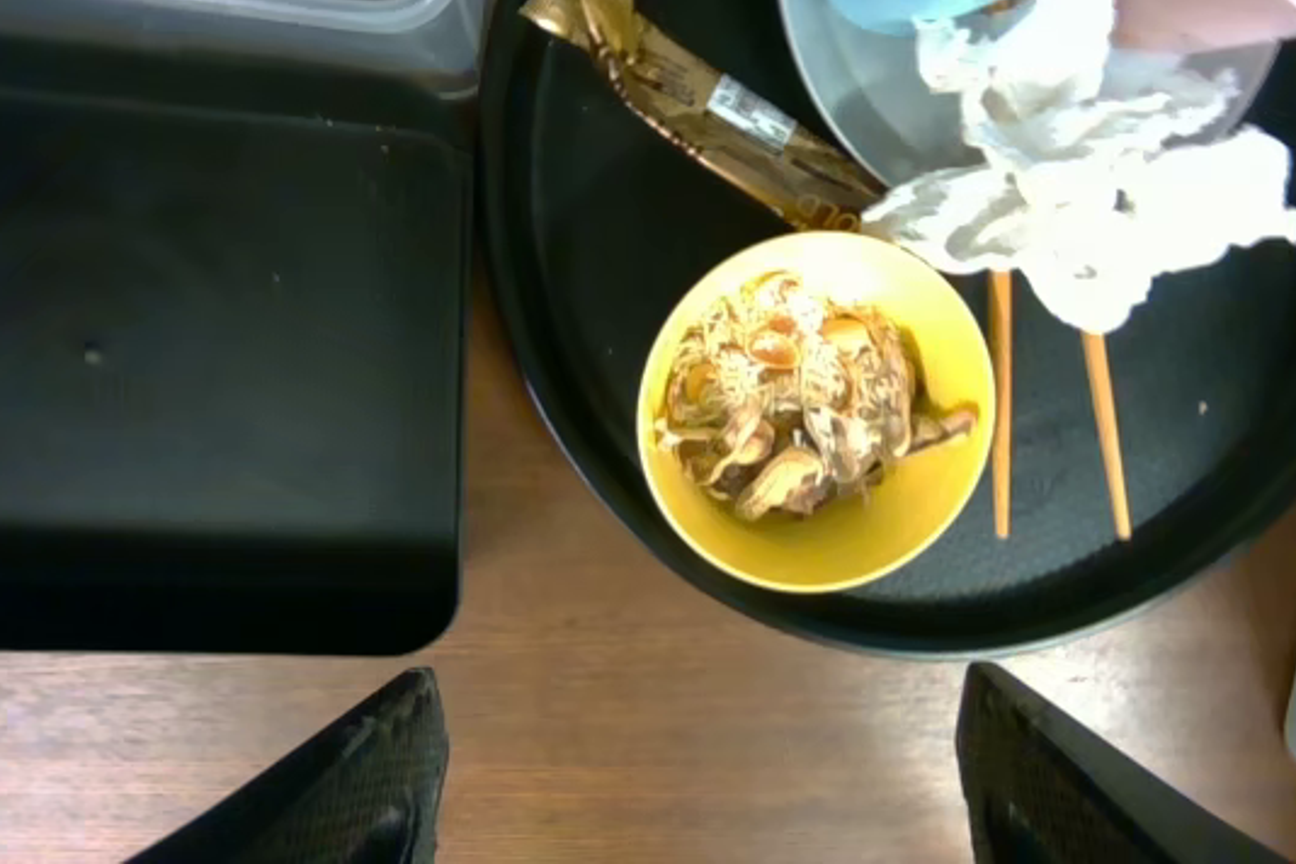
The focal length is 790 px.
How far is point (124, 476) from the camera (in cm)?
28.1
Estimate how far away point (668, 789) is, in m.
0.338
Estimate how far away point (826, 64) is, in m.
0.272
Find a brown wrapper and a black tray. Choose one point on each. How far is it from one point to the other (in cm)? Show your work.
Brown wrapper: pixel (692, 103), depth ≈ 26.3 cm
Black tray: pixel (202, 217), depth ≈ 26.7 cm
Difference across the image ≈ 17.2 cm
Depth difference = 26.7 - 26.3 = 0.4 cm
Straight-line distance = sqrt(difference across the image^2 + depth difference^2) = sqrt(17.2^2 + 0.4^2) = 17.2 cm
